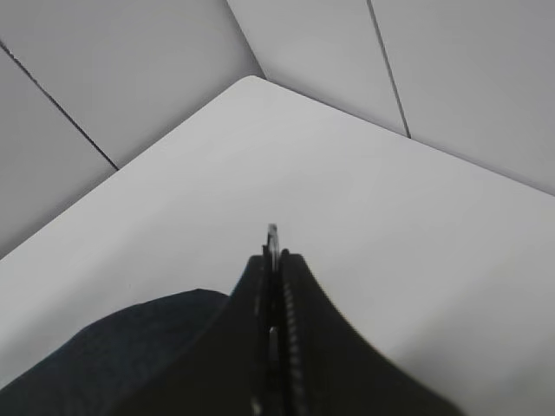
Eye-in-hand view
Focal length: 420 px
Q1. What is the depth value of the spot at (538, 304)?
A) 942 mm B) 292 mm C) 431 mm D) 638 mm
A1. B) 292 mm

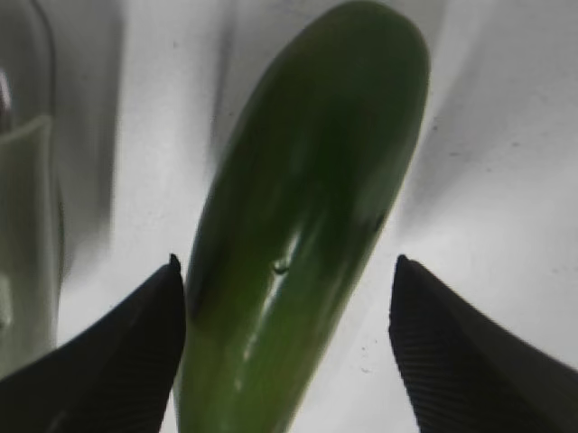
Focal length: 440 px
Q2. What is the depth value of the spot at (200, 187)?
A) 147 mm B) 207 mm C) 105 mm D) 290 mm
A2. A) 147 mm

